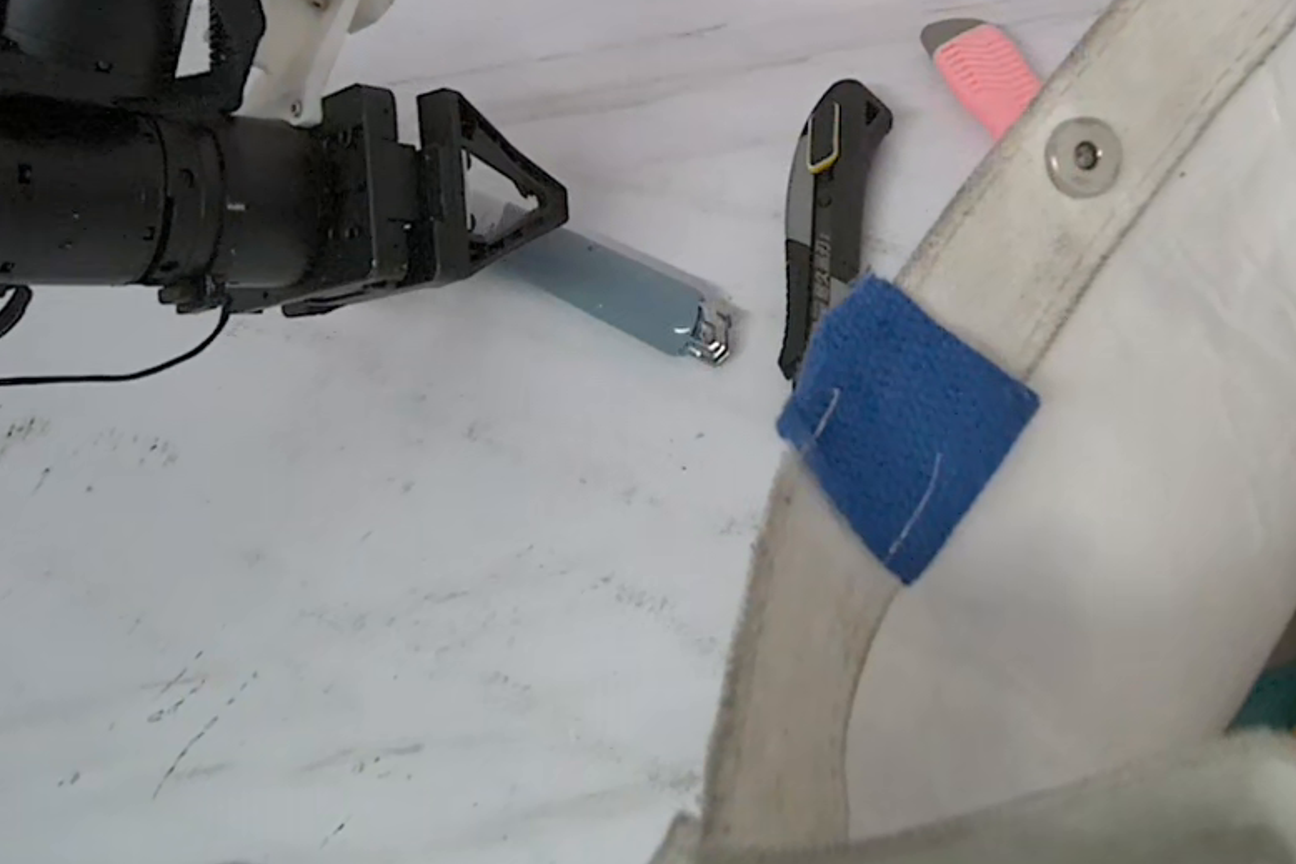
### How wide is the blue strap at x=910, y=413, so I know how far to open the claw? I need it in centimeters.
The breadth of the blue strap at x=910, y=413 is about 3.5 cm.

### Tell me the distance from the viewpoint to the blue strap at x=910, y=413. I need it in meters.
The blue strap at x=910, y=413 has a depth from the camera of 0.181 m.

